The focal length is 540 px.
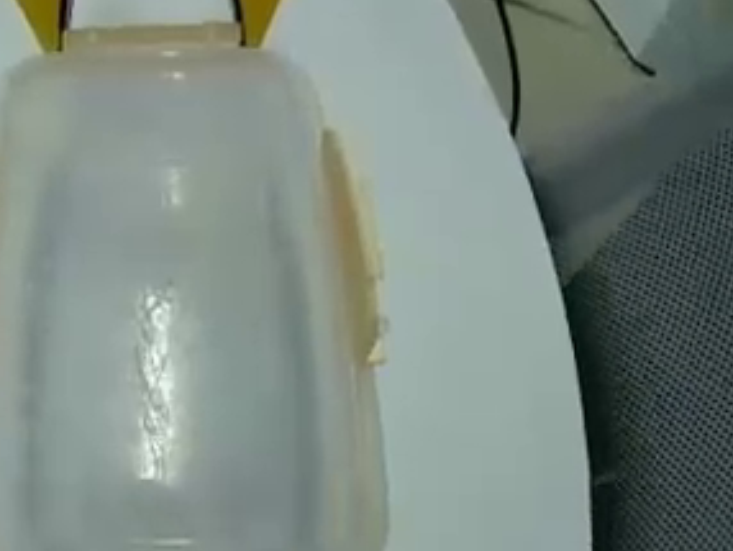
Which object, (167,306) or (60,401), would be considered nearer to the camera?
(60,401)

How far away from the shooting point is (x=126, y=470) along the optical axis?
136 millimetres

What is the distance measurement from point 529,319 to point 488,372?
38 millimetres

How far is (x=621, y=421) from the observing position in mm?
265

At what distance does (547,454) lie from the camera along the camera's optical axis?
22.6 cm

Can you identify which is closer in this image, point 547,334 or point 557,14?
point 547,334

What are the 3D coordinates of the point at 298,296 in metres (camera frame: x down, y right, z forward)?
(0.007, -0.022, 0.178)

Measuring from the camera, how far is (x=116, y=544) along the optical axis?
0.414ft

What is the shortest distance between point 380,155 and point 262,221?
0.345 feet

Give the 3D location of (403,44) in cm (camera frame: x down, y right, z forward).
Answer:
(-14.5, 3.2, 32.4)

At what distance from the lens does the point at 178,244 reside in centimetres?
17.1

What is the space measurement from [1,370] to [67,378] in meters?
0.02

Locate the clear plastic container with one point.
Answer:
(155, 331)

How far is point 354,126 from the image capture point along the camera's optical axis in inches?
10.83

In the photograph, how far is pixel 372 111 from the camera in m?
0.28

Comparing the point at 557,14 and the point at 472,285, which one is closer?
the point at 472,285

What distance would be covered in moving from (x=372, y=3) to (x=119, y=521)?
0.34 m

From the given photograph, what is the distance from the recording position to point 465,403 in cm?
22.4
